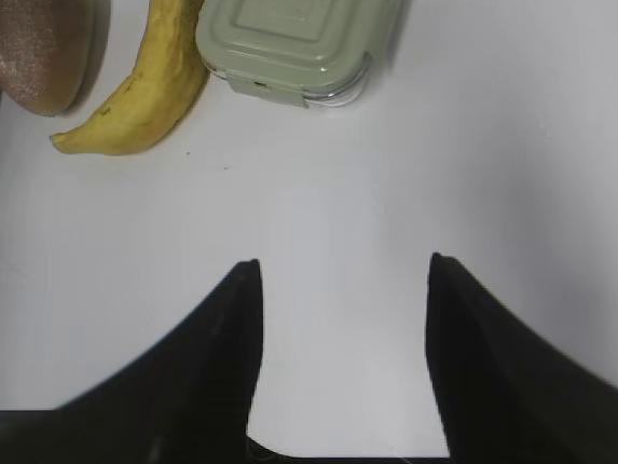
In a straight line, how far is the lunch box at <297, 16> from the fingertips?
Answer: 20.8 cm
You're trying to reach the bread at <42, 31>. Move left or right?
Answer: left
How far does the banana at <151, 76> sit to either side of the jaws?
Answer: left 11.2 cm
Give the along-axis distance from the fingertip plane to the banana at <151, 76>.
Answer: 22.5 cm
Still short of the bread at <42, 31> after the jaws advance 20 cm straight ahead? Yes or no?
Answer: yes
